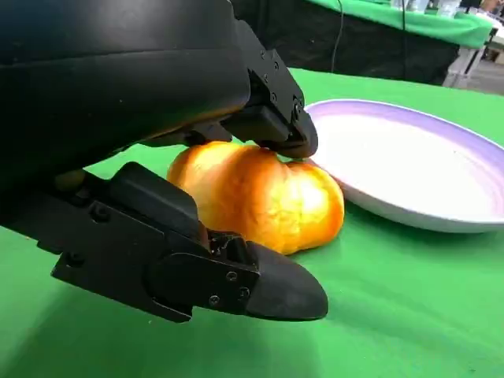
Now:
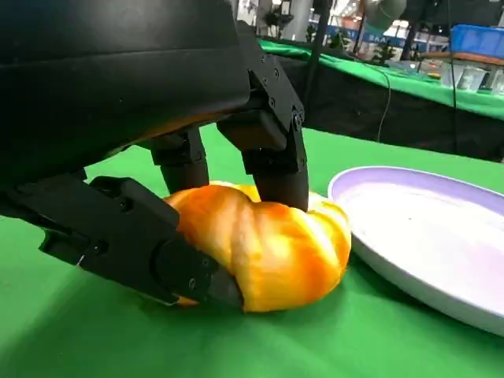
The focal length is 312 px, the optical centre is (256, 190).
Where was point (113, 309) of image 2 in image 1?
hidden
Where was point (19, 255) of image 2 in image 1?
hidden
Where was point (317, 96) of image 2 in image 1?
[270, 25]
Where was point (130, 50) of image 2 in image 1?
on the gripper
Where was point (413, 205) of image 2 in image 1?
[370, 132]
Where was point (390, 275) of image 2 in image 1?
[355, 195]
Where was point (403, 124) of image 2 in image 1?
[356, 50]
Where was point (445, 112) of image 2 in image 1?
[395, 35]
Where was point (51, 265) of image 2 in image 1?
hidden
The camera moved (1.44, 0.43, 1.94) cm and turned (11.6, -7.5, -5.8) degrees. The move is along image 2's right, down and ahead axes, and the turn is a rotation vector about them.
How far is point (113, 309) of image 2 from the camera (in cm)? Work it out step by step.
Match in image 1: hidden, so can't triangulate
Depth by eye ≈ 13.7 cm
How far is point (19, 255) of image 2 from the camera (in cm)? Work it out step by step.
Match in image 1: hidden, so can't triangulate
Depth by eye ≈ 16.0 cm
